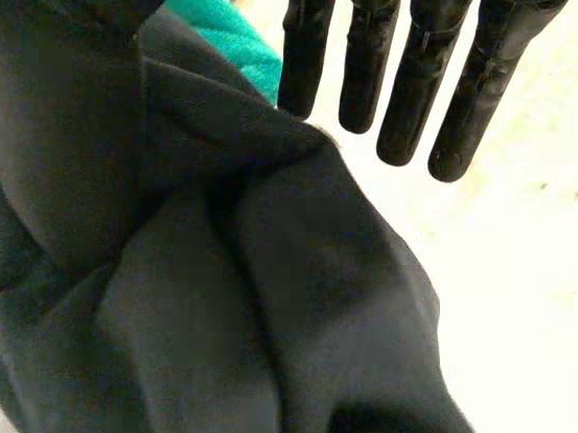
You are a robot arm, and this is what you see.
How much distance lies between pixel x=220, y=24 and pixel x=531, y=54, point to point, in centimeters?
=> around 39.7 centimeters
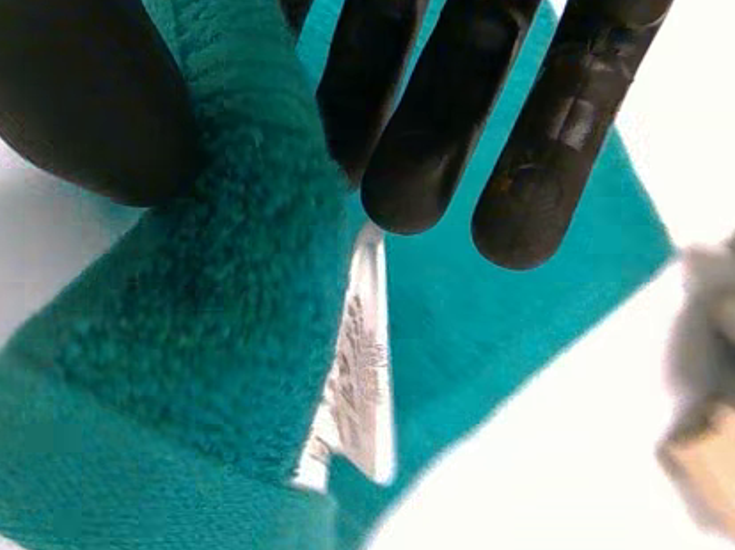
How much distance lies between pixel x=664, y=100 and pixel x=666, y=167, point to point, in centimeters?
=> around 5.1 centimeters
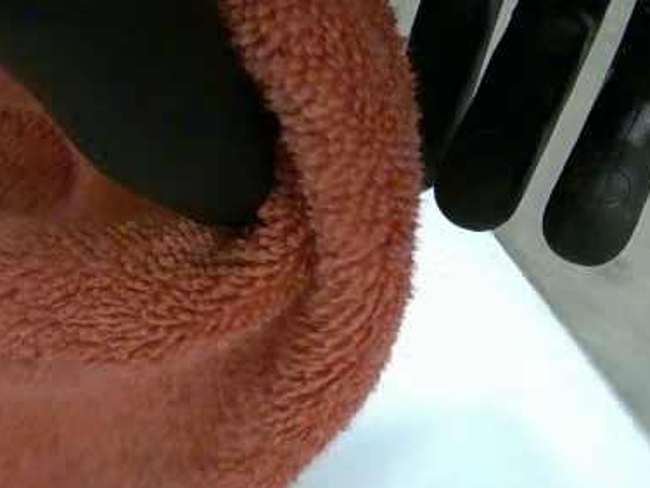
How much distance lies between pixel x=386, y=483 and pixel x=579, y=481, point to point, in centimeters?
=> around 19.6 centimeters
